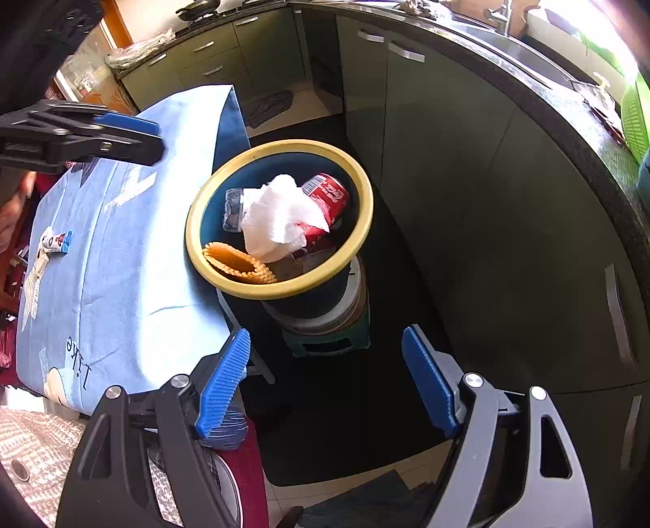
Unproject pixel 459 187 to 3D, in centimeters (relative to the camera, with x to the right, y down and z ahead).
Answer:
(27.6, -16.2, 43.2)

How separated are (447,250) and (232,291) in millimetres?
536

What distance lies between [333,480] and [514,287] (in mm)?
837

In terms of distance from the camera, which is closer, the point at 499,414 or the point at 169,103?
the point at 499,414

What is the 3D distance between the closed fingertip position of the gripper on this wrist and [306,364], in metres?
0.743

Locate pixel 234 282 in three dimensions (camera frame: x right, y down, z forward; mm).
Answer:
(-92, 15, 249)

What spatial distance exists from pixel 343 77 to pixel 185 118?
70.2 cm

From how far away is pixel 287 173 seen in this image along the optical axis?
354 millimetres

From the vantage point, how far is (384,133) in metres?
0.680

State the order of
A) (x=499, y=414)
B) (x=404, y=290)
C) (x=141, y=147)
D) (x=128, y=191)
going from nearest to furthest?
1. (x=499, y=414)
2. (x=141, y=147)
3. (x=128, y=191)
4. (x=404, y=290)

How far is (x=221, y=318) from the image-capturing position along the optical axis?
0.878 ft

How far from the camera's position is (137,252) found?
0.759 feet

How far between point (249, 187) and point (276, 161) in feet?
0.193

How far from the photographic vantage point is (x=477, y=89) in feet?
0.827

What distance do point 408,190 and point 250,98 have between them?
158.8 centimetres

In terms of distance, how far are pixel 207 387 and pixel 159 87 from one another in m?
2.038

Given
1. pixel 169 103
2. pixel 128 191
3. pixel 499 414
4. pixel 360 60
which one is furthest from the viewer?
pixel 360 60

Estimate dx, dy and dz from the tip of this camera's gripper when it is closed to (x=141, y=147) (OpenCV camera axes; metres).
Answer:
(-0.111, -0.109, -0.021)

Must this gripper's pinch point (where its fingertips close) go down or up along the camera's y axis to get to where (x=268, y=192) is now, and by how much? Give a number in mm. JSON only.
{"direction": "up", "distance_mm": 125}

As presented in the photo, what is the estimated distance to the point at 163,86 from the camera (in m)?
1.138

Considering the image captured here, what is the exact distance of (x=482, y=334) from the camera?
0.508 metres

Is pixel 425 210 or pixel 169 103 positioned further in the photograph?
pixel 425 210

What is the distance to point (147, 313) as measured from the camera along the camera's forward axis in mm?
202

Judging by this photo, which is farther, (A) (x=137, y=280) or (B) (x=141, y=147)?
(A) (x=137, y=280)

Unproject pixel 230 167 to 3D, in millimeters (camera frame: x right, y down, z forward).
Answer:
(-135, -149, 330)

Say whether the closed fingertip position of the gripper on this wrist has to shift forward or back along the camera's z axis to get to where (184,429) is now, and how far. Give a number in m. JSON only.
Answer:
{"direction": "back", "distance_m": 0.080}

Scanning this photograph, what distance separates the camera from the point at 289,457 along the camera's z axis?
68.9 cm
